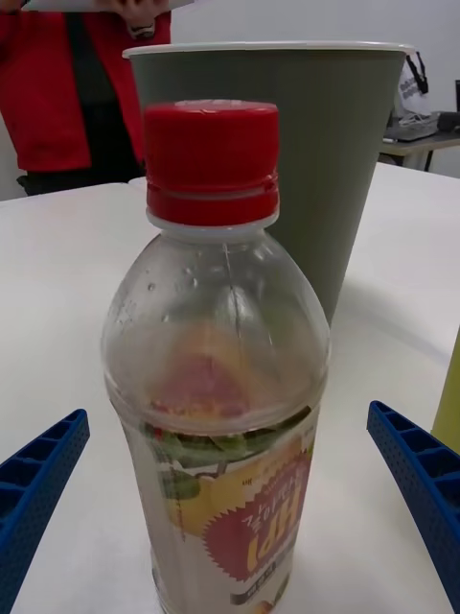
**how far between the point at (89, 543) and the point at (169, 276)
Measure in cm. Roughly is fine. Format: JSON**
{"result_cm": 18}

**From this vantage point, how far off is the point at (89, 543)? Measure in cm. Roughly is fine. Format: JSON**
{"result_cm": 20}

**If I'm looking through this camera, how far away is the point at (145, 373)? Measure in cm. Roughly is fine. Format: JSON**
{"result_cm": 9}

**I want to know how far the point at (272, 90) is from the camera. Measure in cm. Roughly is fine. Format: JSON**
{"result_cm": 20}

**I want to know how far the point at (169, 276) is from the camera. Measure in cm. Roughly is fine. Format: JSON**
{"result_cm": 9}

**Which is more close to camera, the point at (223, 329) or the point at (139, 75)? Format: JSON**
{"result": "point at (223, 329)"}

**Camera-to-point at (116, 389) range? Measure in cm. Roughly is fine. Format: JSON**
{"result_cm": 10}

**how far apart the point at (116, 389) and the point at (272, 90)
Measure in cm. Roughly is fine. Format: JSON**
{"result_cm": 18}

